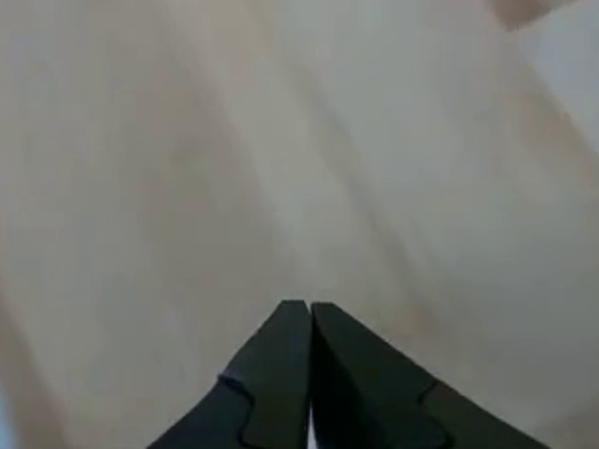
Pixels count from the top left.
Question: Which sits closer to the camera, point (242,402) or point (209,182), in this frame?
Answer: point (242,402)

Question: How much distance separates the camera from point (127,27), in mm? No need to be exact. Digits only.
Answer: 131

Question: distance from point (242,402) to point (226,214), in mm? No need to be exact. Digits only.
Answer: 57

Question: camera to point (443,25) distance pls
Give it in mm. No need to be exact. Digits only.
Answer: 119

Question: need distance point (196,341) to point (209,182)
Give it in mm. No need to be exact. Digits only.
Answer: 31

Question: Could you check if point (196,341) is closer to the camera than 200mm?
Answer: yes

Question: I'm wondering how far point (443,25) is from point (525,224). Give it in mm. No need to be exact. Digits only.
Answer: 41

